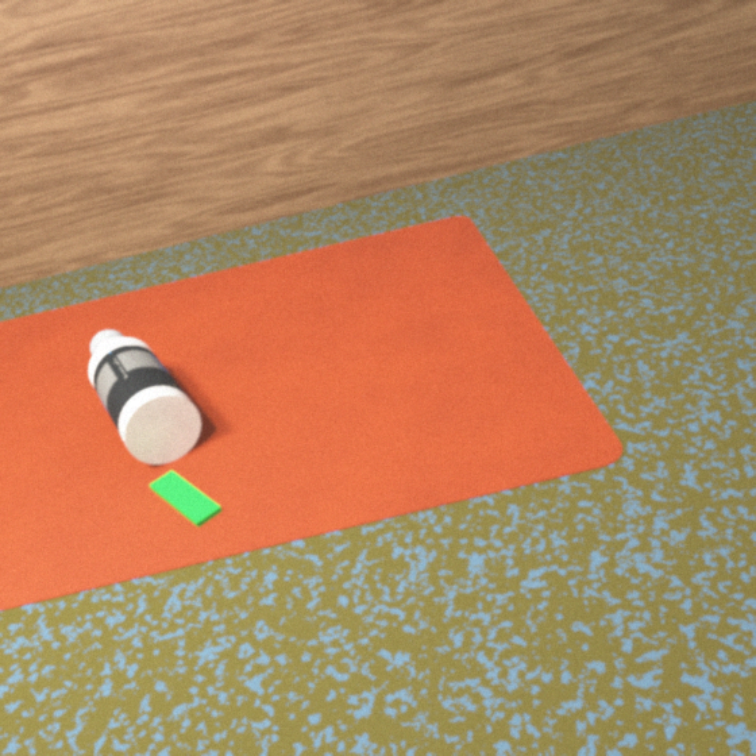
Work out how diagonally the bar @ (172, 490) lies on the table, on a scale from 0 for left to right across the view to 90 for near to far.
Approx. 47 deg
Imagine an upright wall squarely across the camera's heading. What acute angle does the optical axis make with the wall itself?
Approx. 58 deg
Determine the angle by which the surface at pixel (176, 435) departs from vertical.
Approx. 0 deg
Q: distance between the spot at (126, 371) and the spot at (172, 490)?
Approx. 10 cm
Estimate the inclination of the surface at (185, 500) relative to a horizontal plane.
Approx. 0 deg
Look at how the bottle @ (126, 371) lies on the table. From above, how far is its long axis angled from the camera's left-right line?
Approx. 60 deg
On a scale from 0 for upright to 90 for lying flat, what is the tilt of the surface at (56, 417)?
Approx. 90 deg
